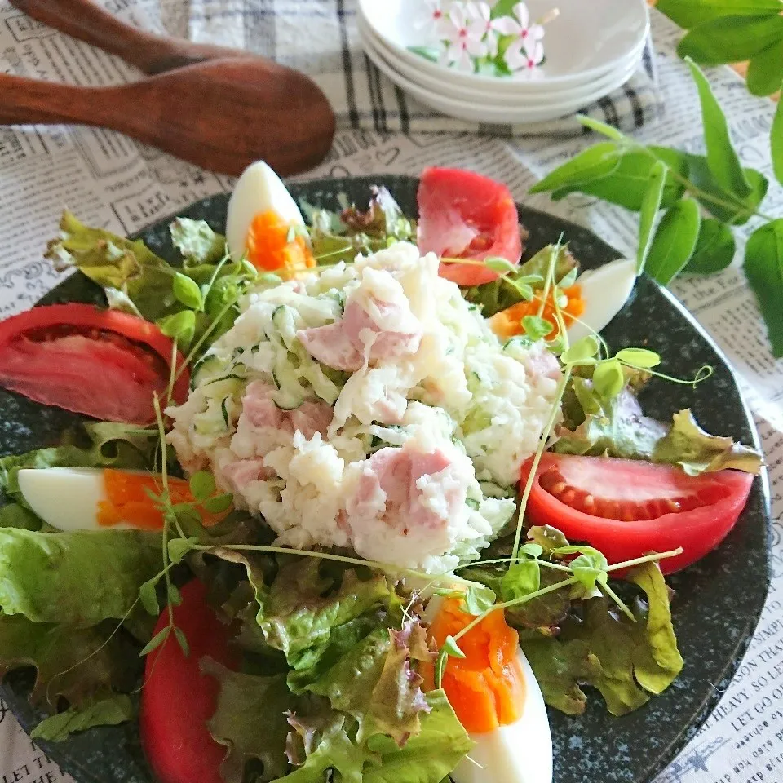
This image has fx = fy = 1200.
- Test: the tomato wedge at (636, 506) width greater than 50 millimeters?
- No
- depth check: the diced ham at (364, 334) vs the white ceramic dish at (486, 91), which is farther
Tell me briefly.
- the white ceramic dish
- How long is the diced ham at (364, 334), measured along its longest visible side? Measure in mm. Tell me briefly.
- It's 30 millimeters long.
